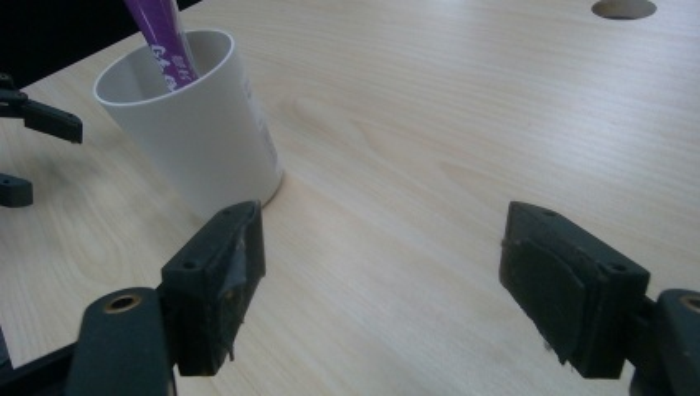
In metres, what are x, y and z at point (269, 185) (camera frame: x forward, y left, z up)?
(0.236, 0.052, 0.008)

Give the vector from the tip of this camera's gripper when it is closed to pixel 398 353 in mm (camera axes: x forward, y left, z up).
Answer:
(53, -14, -66)

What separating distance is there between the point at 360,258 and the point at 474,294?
6.3 cm

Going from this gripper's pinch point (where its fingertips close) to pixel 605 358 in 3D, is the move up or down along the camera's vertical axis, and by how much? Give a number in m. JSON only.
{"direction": "down", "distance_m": 0.024}

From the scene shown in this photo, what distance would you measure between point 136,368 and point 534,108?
28.2 centimetres

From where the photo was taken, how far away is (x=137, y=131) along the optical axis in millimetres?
178

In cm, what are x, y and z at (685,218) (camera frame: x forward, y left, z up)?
(18.4, -17.3, -1.1)

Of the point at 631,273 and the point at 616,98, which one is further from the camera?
the point at 616,98

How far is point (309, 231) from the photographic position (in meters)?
0.222

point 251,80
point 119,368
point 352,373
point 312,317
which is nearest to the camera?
point 119,368

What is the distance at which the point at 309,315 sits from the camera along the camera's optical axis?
186mm

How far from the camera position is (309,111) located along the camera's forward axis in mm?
308

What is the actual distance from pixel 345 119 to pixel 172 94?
150 mm

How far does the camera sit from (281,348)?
177 millimetres

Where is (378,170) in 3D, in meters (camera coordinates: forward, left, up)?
(0.246, -0.020, 0.018)

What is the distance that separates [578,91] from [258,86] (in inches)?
10.86

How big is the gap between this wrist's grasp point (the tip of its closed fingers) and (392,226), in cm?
10.3

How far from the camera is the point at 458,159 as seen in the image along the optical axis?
0.787 feet

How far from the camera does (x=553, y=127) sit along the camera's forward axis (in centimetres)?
24.3

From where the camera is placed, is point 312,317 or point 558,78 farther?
point 558,78

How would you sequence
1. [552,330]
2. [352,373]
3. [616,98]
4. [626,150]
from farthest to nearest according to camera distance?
[616,98] > [626,150] > [352,373] > [552,330]

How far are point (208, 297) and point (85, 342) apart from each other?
19mm

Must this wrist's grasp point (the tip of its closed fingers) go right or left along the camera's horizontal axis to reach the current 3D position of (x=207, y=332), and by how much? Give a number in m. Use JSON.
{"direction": "left", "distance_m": 0.036}

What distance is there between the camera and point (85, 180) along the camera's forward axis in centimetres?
30.2

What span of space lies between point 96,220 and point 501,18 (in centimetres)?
40.4

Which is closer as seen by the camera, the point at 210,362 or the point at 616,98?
the point at 210,362

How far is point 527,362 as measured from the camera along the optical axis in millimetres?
154
